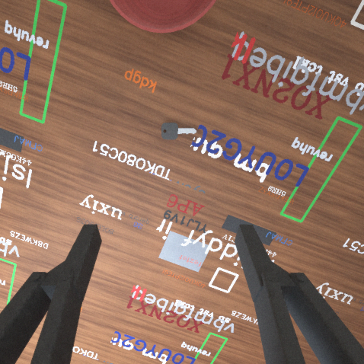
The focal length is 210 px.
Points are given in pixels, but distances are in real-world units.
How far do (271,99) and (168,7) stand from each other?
0.506 feet

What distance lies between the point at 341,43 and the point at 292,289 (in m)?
0.273

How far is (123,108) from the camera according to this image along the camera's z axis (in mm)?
257

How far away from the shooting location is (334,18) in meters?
0.237

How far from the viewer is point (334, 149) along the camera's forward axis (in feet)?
0.903

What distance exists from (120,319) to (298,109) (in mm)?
414

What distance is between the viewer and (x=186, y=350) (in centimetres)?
36.9

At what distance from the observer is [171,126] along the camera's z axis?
0.857 feet

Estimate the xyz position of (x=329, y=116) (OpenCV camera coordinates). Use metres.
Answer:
(0.174, -0.079, 0.264)

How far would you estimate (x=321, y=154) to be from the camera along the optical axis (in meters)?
0.277

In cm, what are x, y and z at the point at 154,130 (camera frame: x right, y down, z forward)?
(-3.7, -6.6, 26.5)

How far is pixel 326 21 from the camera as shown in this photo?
0.237m

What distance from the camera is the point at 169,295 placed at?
0.336m

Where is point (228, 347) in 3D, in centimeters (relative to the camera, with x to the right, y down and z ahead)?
(7.8, 28.4, 36.6)

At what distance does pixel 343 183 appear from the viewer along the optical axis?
28.8cm
